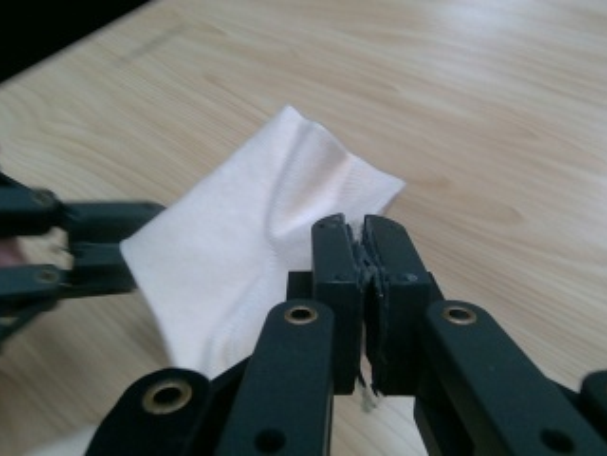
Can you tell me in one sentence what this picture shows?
Dark robotic gripper fingers are close to a thin white sheet, like a napkin or cloth, on a light wooden table, with part of another dark gripper at the left.
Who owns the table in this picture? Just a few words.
Can't tell from the photo.
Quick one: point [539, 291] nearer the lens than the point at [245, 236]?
no
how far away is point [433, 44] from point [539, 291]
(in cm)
21.1 cm
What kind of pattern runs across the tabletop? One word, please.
Woodgrain
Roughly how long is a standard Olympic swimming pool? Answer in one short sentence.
An Olympic swimming pool is 50 metres long.
